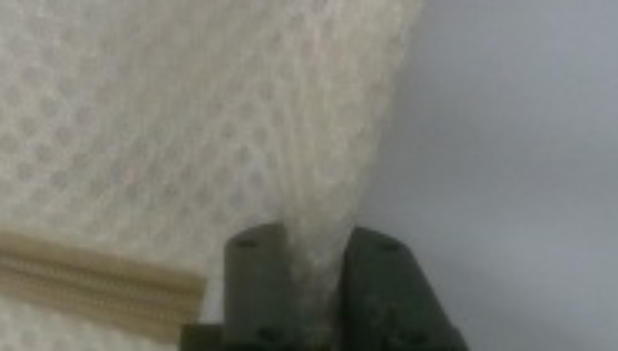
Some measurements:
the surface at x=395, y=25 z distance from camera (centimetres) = 9.6
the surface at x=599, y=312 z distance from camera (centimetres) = 15.2
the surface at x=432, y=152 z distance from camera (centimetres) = 14.6
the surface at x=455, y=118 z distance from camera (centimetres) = 14.5
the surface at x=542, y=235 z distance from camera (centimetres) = 14.9
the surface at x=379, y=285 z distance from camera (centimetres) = 8.7
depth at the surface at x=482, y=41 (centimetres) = 14.1
